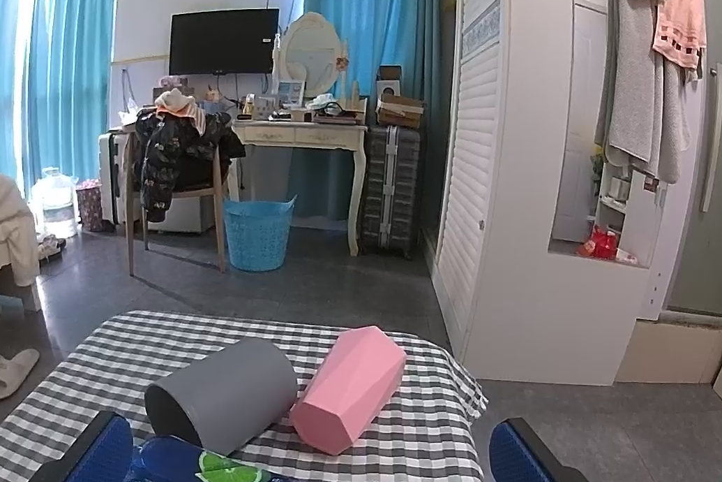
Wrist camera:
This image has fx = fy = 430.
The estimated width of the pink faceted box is 5.5 centimetres.
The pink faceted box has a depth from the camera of 31.4 centimetres.
